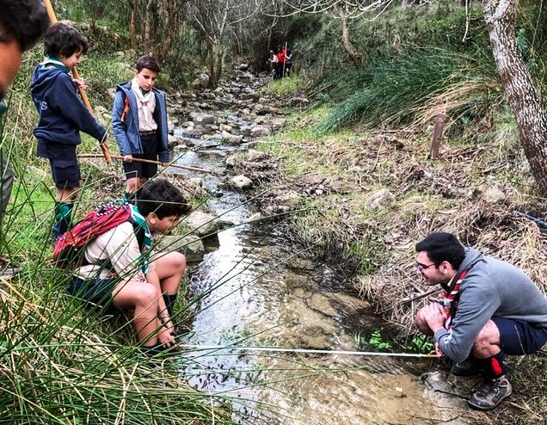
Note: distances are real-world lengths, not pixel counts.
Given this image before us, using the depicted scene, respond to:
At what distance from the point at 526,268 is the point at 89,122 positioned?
3.25 m

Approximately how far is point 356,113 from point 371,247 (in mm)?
3609

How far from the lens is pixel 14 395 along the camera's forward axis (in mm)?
1262

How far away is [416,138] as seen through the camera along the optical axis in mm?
5926

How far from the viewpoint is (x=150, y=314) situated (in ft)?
7.80

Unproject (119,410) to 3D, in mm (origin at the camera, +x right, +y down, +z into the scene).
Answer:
(-435, 558, 1262)

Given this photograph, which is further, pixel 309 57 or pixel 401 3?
pixel 309 57

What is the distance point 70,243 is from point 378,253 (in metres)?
2.66

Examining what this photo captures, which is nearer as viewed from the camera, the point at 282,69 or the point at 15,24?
the point at 15,24

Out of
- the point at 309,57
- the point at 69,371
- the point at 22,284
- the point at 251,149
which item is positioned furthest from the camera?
the point at 309,57

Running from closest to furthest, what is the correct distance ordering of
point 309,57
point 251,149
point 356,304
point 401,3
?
point 356,304 → point 251,149 → point 401,3 → point 309,57

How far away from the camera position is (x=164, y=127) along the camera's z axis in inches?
159

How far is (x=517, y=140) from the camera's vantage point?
4.75m

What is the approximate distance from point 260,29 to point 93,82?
39.7ft

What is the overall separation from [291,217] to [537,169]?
2.39m

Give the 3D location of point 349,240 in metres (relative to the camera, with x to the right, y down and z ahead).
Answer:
(0.72, 0.26, 4.22)

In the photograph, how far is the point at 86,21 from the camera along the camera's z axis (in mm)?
11047

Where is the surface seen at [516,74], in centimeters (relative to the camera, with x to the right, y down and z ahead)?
(220, -125, 407)

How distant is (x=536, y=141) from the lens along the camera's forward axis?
3896 mm

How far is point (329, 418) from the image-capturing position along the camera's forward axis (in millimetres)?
2436

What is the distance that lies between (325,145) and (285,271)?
9.79 feet

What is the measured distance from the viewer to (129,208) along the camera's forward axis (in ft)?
7.64

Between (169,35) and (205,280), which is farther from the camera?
(169,35)
